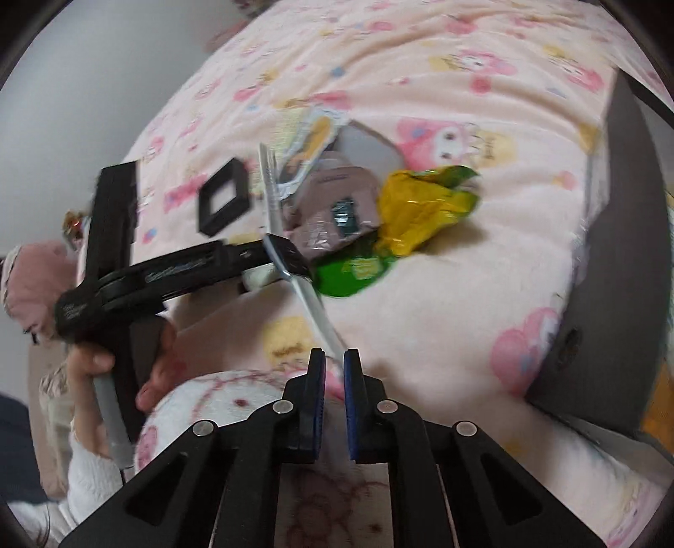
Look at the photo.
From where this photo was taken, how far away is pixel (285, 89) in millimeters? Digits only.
279

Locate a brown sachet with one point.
(337, 211)

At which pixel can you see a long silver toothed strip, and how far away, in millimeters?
(314, 304), 170 mm

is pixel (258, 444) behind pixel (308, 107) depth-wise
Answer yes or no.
no

